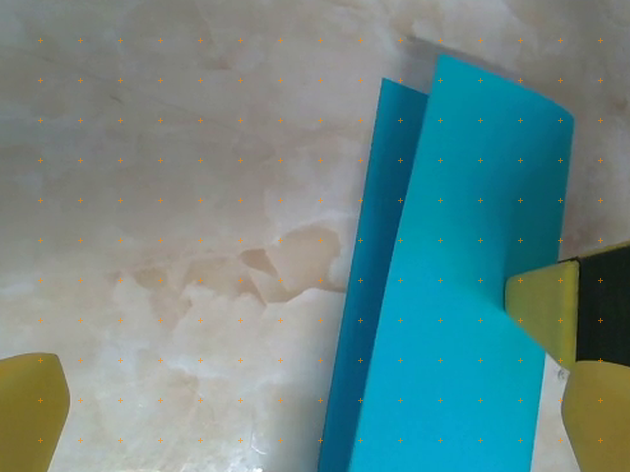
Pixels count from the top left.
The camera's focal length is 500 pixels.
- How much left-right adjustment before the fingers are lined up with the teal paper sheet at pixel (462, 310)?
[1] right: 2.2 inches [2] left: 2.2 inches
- 1
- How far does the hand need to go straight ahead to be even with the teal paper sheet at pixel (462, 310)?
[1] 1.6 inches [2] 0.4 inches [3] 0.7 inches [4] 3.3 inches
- 4
